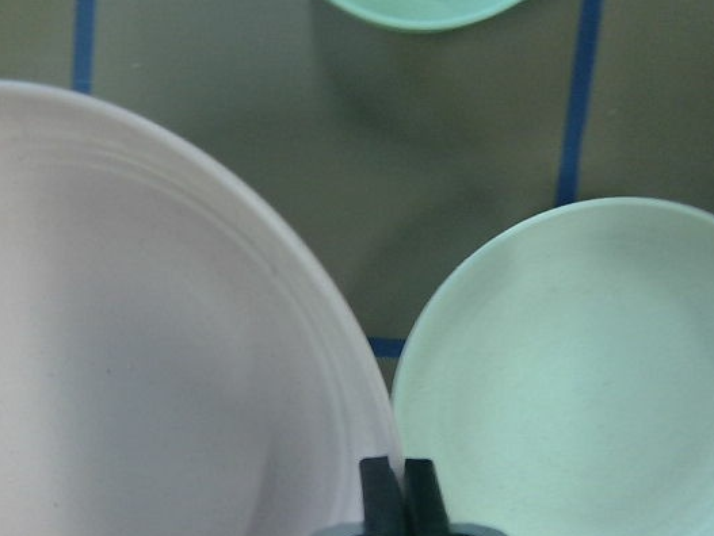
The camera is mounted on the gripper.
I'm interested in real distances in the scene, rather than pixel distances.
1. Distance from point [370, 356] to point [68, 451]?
That's roughly 11.1 cm.
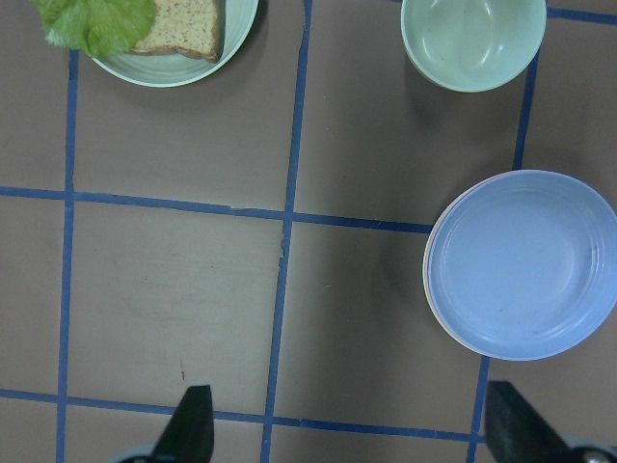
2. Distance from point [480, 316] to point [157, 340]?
That's roughly 36.7 cm.
